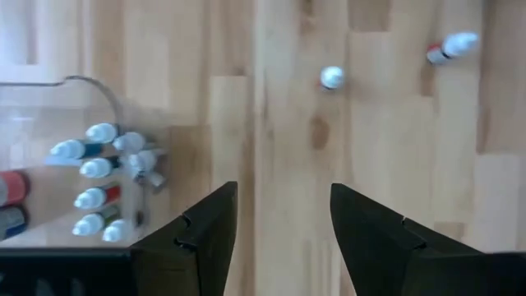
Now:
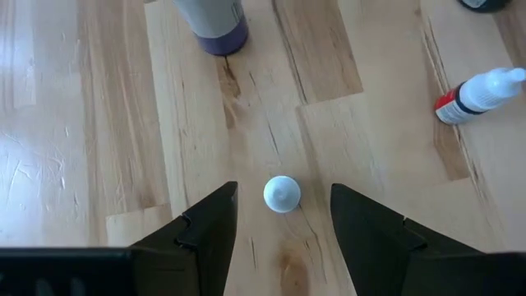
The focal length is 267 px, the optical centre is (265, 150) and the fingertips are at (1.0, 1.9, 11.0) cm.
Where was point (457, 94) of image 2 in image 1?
[442, 44]
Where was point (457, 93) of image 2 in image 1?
[442, 43]
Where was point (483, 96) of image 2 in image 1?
[454, 48]
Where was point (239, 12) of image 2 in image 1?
out of view
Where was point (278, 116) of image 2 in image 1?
[333, 33]
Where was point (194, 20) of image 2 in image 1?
out of view
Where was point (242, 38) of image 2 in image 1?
out of view
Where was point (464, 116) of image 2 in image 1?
[442, 59]
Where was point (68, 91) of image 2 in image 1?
out of view
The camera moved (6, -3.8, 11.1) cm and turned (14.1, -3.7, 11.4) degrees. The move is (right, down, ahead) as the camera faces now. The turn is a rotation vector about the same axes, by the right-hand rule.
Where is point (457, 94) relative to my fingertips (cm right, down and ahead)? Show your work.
Match in image 1: (442, 44)
Lens distortion: small
Without the rotation = (442, 44) rotated by (-14.1, 3.7, -11.4) degrees = (435, 79)
Disparity in x = 435 − 457 = -22 px
Pixels from centre = 435 − 265 = 170 px
Depth = (focal length × move right − pixels from centre × move ahead) ÷ disparity = (267 × 6 − 170 × 11.1) ÷ (-22) = (1602 − 1887) ÷ (-22) = -285 ÷ (-22) = 13.0 cm
Right of the camera = (x − centre x) × depth ÷ focal length = (457 − 265) × 13.0 ÷ 267 = 9.3 cm
Down from the camera = (y − centre y) × depth ÷ focal length = (94 − 150) × 13.0 ÷ 267 = -2.7 cm
Offset = (right, down, depth) − fingertips = (9.3, -2.7, 13.0) − (1.0, 1.9, 11.0) = (8.3, -4.6, 2.0) cm
Is that point where the fingertips would close? no
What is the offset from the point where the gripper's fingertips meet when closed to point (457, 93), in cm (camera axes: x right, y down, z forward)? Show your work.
Match in image 1: (442, 43)
Lens distortion: small, but there's too little parallax to triangulate reliably
Depth by eye ≈ 13.6 cm
Right of the camera = (x − centre x) × depth ÷ focal length = (457 − 265) × 13.6 ÷ 267 = 9.8 cm
Down from the camera = (y − centre y) × depth ÷ focal length = (93 − 150) × 13.6 ÷ 267 = -2.9 cm
Offset = (right, down, depth) − fingertips = (9.8, -2.9, 13.6) − (1.0, 1.9, 11.0) = (8.8, -4.8, 2.6) cm
Is that point where the fingertips would close? no
